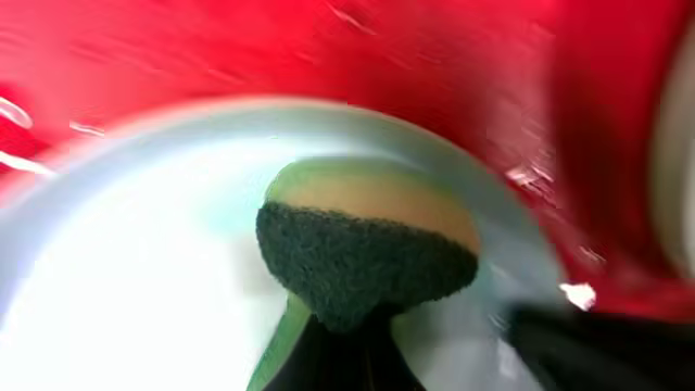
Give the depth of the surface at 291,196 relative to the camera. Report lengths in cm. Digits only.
9.8
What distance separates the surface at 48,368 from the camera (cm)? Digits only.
9.9
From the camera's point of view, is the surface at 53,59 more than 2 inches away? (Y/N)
Y
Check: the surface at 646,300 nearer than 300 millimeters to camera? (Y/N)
Y
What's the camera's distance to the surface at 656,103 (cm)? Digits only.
12.2
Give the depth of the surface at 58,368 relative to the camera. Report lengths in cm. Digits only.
10.0
